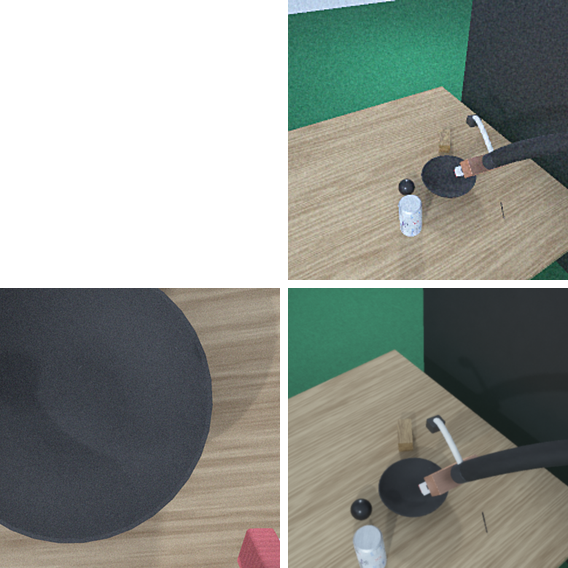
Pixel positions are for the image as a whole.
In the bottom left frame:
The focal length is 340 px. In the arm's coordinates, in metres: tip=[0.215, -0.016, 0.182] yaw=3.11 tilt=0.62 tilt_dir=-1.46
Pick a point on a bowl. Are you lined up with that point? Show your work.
Bowl: at (72, 408)
Spot straight below the gripper: (123, 501)
Gap right in the image ~ -0.041 m
Gap up in the image ~ 0.071 m
Image right, in the arm's axes = (cos(yaw), sin(yaw)) = (cos(3.11), sin(3.11)) = (-1.000, 0.032)
Image up, in the arm's axes = (-sin(yaw), cos(yaw)) = (-0.032, -1.000)
Move = gap right * image right + gap up * image up = -0.041 * (-1.000, 0.032) + 0.071 * (-0.032, -1.000) = (0.039, -0.072) m
Goal = tip + move = (0.215, -0.016) + (0.039, -0.072) = (0.254, -0.088) m
Length of the move = sqrt(0.039**2 + (-0.072)**2) = 0.082 m
Lined up (within 0.02 m)? 0.082 >= 0.02, so no
